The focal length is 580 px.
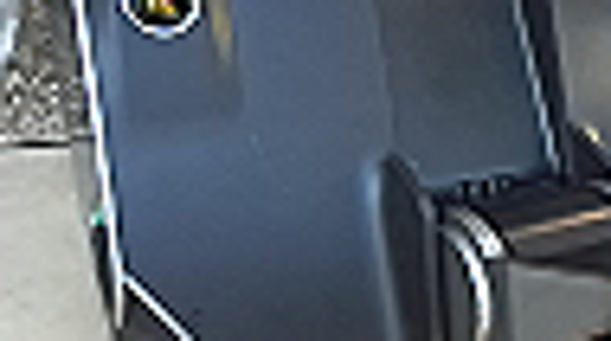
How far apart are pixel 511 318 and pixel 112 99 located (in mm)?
327

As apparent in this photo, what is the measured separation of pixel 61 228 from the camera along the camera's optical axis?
0.75 meters

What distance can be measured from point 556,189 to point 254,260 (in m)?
0.28

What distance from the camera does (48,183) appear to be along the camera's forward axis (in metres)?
0.74

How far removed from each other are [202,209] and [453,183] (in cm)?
22.5

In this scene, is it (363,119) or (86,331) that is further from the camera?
(86,331)

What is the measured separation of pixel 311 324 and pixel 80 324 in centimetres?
40.9

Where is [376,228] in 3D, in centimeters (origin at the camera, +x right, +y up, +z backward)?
(5.9, -4.8, -48.0)

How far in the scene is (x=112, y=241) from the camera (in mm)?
439

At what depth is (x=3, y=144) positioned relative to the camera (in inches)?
28.45

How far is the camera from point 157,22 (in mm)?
449

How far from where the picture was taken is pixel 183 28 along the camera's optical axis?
45.4 cm

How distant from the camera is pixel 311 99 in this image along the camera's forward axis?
0.48m

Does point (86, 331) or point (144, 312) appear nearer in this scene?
point (144, 312)

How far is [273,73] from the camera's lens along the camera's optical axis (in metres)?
0.47

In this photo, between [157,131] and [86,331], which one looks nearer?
[157,131]

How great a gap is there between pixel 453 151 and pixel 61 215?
0.48 meters

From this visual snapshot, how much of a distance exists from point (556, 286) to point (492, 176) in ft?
0.61

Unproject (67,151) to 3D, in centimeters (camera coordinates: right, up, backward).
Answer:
(-28.0, 2.3, -74.4)

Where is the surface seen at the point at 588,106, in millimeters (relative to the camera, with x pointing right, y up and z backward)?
(288, 66, -563)

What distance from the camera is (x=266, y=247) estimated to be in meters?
0.47
